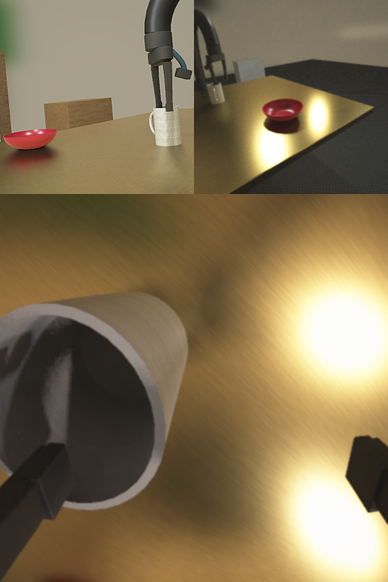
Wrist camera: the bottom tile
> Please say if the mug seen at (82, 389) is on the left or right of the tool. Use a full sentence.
The lateral correction needed for the mug seen at (82, 389) is to the left.
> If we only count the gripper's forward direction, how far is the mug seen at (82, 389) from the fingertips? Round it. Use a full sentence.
In the gripper's forward direction, the gap from the tips to the mug seen at (82, 389) measures 3 in.
